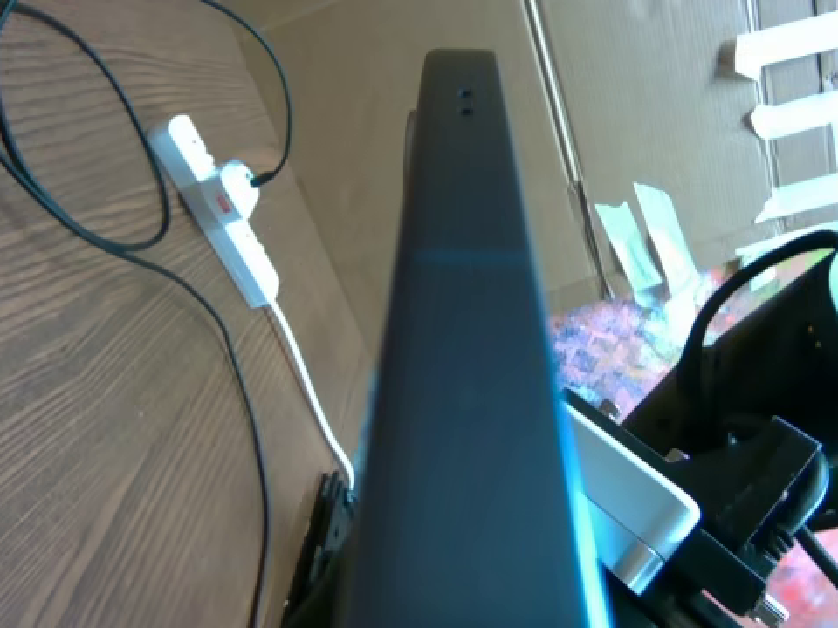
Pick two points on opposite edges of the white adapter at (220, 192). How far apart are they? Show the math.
Real size: about 20.2 cm
Edge pixels: (174, 116), (279, 288)
Size in pixels = sqrt((279 - 174)^2 + (288 - 116)^2) = 202 px
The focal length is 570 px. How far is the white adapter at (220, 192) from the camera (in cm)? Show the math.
Depth = focal length * real size / size in pixels = 570 * 20.2 / 202 = 57.0 cm
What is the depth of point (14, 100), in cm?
36.8
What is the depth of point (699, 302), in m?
1.027
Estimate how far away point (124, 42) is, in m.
0.532
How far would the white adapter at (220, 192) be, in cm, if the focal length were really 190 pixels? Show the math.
Depth = focal length * real size / size in pixels = 190 * 20.2 / 202 = 19.0 cm
